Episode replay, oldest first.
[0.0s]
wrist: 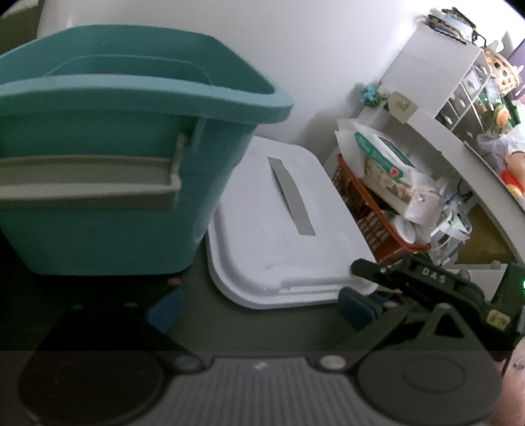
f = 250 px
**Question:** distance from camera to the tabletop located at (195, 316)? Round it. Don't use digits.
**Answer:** Seventeen centimetres.

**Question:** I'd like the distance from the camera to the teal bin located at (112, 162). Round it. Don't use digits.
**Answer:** Eight centimetres.

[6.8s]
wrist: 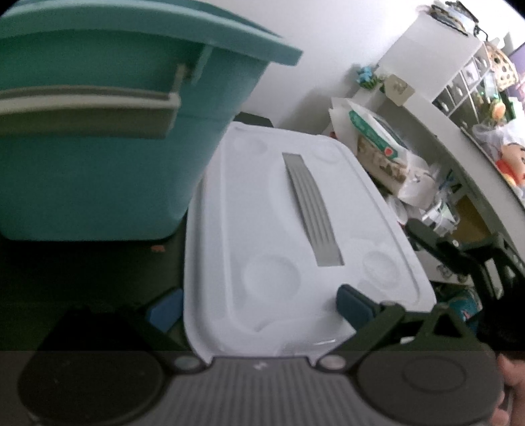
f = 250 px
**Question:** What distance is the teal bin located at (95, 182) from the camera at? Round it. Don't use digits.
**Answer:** Ten centimetres.

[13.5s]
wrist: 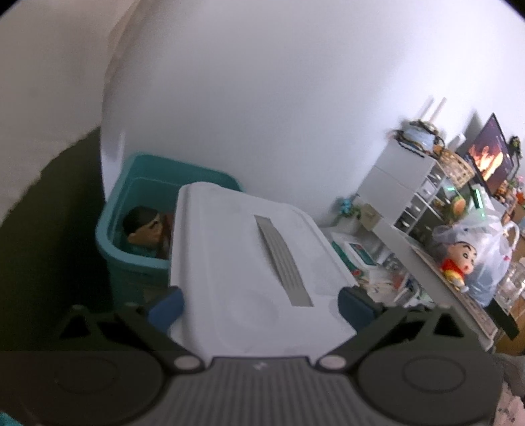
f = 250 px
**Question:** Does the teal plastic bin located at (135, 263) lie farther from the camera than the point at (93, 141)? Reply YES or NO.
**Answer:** NO.

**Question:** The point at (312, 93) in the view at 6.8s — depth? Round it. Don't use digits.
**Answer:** Forty-five centimetres.

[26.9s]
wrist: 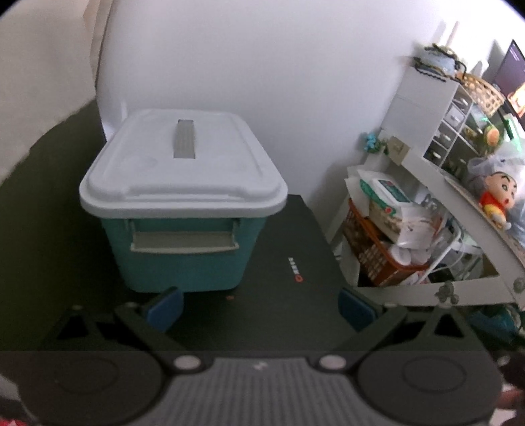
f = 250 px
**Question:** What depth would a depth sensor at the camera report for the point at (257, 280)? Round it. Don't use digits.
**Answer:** Thirty-one centimetres.

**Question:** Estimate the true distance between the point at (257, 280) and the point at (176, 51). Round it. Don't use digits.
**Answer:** Thirty-nine centimetres.

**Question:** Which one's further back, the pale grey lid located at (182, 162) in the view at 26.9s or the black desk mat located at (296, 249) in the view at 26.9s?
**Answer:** The black desk mat.

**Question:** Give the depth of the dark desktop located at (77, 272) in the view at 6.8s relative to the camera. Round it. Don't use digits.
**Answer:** Thirteen centimetres.

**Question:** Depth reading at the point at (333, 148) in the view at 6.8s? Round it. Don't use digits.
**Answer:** Thirty-one centimetres.

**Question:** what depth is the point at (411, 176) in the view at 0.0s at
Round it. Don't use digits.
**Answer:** Thirty-one centimetres.

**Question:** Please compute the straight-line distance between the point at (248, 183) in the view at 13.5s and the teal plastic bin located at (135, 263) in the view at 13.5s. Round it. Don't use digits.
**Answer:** Thirty-nine centimetres.

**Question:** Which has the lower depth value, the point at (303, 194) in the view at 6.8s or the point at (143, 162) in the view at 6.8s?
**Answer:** The point at (143, 162) in the view at 6.8s.

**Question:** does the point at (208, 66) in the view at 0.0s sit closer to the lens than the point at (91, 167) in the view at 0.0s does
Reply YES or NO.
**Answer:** NO.

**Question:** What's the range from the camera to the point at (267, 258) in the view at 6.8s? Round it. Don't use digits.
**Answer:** Seventeen centimetres.

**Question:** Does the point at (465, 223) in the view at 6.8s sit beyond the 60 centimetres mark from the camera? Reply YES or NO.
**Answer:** YES.

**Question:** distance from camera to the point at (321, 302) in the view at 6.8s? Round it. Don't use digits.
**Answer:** Sixteen centimetres.

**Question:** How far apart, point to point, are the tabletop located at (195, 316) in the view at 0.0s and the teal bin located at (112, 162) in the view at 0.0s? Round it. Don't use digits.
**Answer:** Fourteen centimetres.

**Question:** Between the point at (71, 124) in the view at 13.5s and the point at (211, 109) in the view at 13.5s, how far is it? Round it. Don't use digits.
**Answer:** Twenty-eight centimetres.

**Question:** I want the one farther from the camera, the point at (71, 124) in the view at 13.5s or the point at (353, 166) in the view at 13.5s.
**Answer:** The point at (353, 166) in the view at 13.5s.

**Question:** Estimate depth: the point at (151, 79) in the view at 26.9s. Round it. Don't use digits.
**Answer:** Thirty-six centimetres.

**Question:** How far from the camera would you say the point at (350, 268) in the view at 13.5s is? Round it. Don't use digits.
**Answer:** Forty-nine centimetres.

